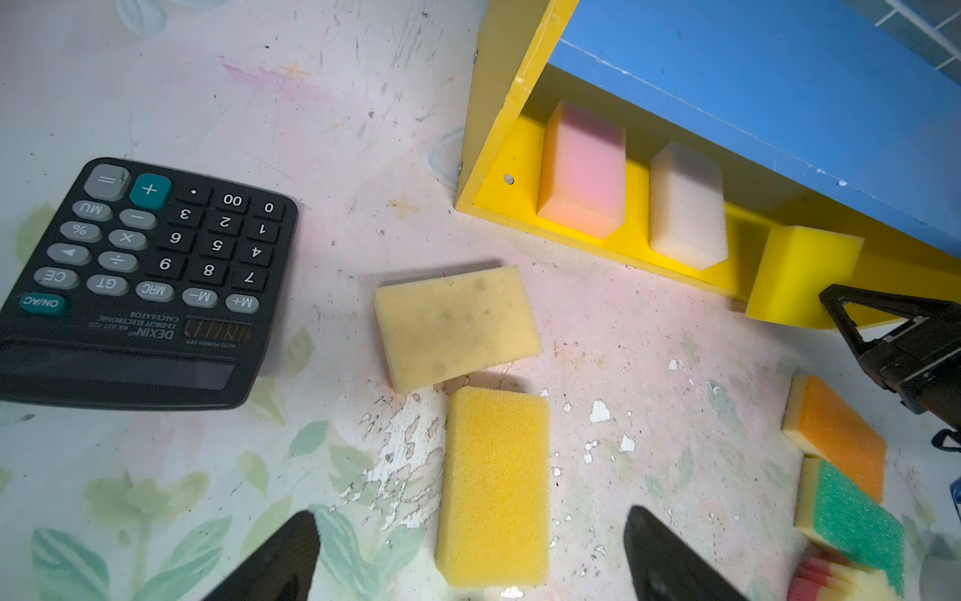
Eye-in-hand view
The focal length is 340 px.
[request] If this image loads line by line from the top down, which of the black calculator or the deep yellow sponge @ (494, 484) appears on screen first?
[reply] The black calculator
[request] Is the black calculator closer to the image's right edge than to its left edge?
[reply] No
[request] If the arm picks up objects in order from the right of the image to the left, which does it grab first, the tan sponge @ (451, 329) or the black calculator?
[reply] The tan sponge
